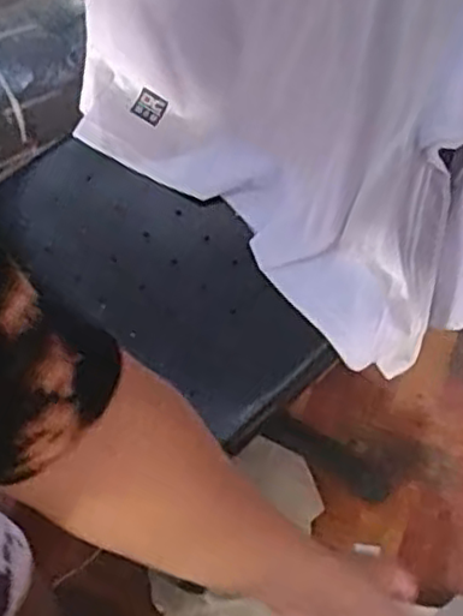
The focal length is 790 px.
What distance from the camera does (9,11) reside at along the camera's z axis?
4.710 feet

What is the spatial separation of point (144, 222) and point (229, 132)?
151 millimetres

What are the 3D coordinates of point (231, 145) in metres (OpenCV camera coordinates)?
(0.000, -0.198, 0.958)

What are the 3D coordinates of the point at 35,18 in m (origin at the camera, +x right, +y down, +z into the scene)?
(-0.356, -0.527, 1.434)

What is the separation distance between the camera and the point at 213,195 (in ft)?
3.181

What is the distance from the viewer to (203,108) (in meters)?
0.967

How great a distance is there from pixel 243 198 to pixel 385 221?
185mm

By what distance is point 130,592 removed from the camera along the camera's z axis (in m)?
1.194

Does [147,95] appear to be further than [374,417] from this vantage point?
No

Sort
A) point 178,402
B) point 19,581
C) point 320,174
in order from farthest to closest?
point 320,174
point 19,581
point 178,402

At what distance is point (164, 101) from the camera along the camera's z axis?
3.244ft

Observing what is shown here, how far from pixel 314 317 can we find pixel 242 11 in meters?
0.364

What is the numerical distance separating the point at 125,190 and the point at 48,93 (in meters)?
0.508

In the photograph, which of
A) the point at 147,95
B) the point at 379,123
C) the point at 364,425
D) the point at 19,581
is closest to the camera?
the point at 19,581

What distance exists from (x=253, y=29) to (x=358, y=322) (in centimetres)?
36.0

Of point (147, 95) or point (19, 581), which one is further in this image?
point (147, 95)

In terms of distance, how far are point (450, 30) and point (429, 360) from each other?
0.797 m

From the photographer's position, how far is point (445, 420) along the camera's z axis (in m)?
1.362

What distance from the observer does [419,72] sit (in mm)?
751

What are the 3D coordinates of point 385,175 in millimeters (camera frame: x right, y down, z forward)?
(164, -141, 836)

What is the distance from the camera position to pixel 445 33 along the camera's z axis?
70.4 cm

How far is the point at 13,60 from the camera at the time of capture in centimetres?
141.4

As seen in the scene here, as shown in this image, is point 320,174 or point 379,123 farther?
point 320,174
